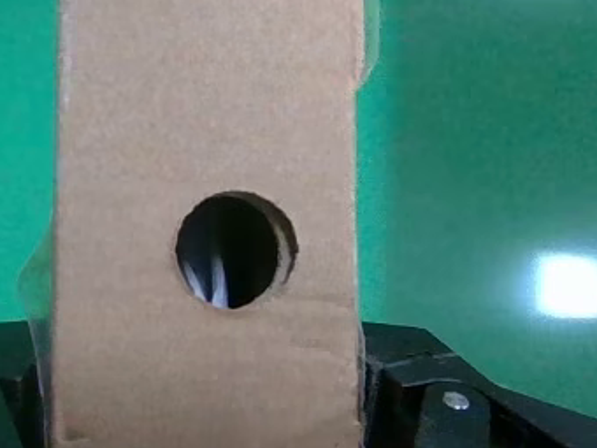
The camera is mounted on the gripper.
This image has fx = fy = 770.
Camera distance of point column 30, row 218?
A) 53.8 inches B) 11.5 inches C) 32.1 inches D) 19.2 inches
D
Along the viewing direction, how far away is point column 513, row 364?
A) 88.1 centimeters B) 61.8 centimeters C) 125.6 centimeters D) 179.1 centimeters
B
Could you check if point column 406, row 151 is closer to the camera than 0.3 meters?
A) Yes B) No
B
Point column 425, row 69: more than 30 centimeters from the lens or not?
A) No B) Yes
B
